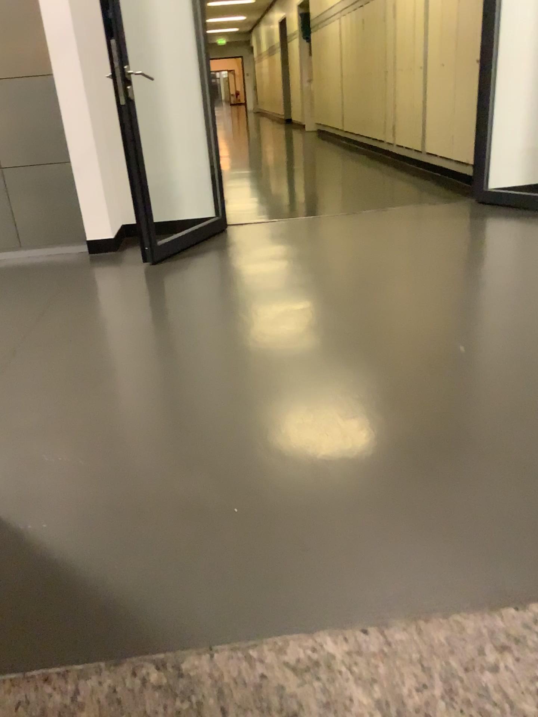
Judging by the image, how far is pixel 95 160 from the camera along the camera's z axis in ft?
12.7

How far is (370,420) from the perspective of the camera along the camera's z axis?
178 centimetres

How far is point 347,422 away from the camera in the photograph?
1.77 meters

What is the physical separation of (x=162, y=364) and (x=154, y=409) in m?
0.35

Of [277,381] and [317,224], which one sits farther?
[317,224]

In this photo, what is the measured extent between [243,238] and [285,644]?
10.5ft

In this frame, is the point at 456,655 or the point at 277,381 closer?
the point at 456,655

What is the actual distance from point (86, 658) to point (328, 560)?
19.9 inches

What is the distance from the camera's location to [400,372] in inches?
80.9

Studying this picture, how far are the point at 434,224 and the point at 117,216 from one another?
2143 mm

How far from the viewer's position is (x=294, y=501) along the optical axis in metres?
1.46

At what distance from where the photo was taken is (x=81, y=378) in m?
2.19

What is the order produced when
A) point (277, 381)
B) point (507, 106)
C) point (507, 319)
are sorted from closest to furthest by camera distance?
point (277, 381)
point (507, 319)
point (507, 106)

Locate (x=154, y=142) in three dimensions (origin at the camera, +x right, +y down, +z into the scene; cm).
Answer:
(-78, -143, 409)

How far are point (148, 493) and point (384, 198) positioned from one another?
390cm

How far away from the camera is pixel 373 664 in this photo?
1.02 m

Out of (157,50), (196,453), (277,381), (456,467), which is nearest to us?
(456,467)

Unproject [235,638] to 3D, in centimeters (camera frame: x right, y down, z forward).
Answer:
(-6, 53, 109)

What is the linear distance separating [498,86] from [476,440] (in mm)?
3484

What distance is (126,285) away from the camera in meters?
3.22

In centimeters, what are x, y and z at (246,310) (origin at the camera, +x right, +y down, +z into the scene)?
(-10, -18, 272)

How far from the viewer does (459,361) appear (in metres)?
2.10
